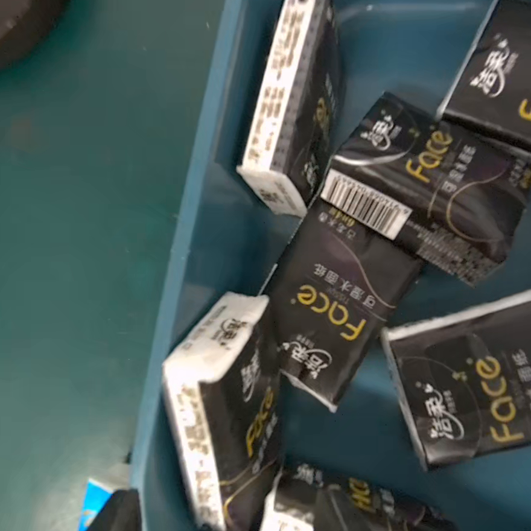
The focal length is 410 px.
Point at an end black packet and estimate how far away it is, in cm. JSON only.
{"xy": [343, 276], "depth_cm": 14.9}
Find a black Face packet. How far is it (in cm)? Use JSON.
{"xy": [222, 379], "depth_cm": 11.8}
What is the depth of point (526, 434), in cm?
12.9
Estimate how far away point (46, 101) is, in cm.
23.3
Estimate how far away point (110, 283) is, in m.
0.210
